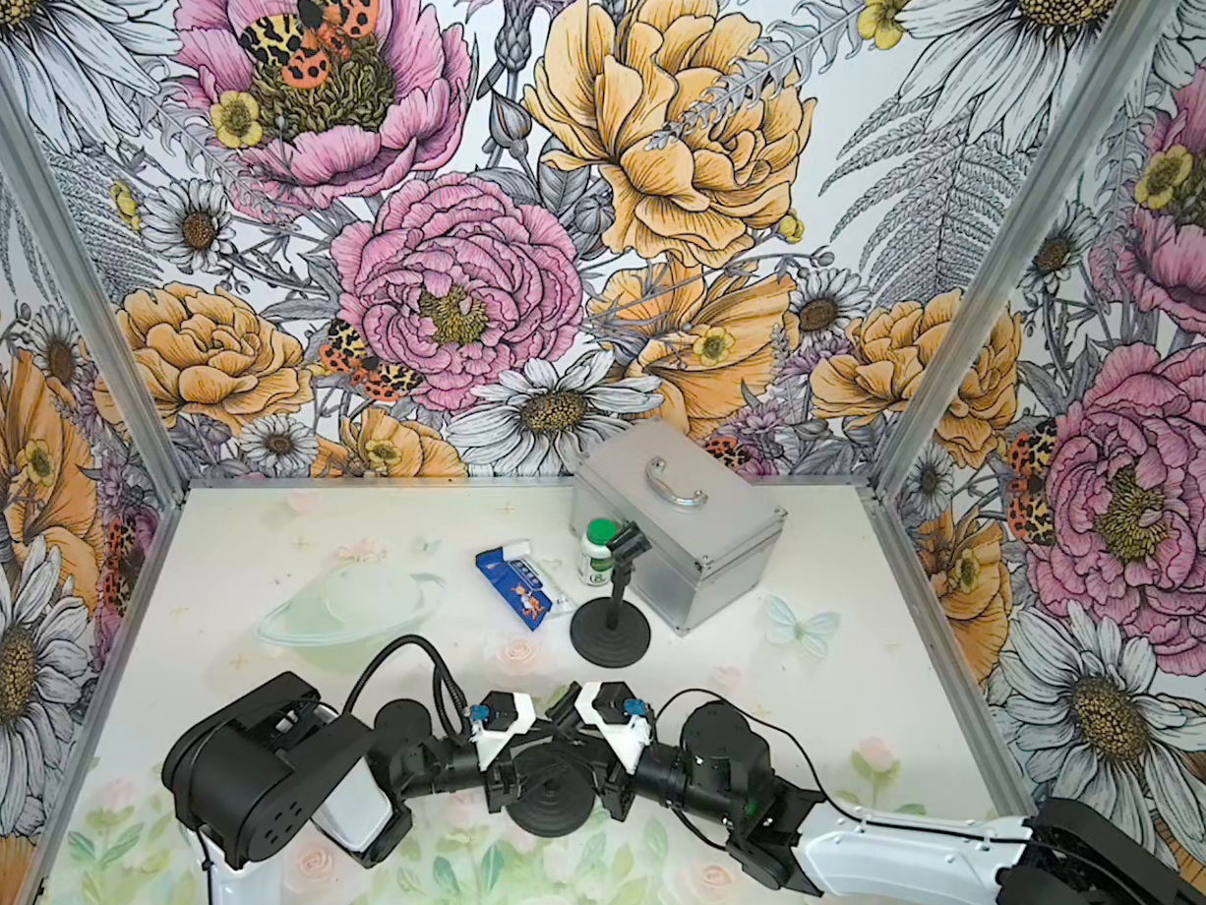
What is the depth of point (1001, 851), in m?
0.48
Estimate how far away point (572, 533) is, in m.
1.16
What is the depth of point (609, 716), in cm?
69.2
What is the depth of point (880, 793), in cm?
90.0
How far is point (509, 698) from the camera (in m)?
0.74
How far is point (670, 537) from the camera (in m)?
0.96
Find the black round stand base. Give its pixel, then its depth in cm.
(594, 639), 103.4 cm
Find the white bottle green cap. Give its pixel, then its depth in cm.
(594, 567), 107.1 cm
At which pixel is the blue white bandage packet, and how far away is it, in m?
(512, 568), 1.079 m
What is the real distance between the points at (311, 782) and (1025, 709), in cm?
91.8
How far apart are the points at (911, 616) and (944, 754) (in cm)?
21.5
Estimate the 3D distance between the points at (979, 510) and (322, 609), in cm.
94.0
